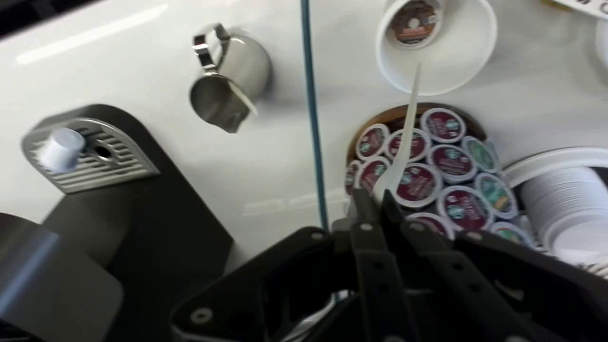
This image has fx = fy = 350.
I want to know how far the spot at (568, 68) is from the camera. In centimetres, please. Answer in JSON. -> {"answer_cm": 39.1}
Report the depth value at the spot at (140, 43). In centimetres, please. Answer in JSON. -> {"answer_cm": 43.6}
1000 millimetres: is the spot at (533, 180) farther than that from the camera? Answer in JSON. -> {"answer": false}
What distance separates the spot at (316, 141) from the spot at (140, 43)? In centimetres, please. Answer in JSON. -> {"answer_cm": 25.6}
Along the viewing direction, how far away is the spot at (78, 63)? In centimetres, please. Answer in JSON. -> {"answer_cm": 46.9}
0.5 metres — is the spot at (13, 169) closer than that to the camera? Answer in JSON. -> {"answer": false}
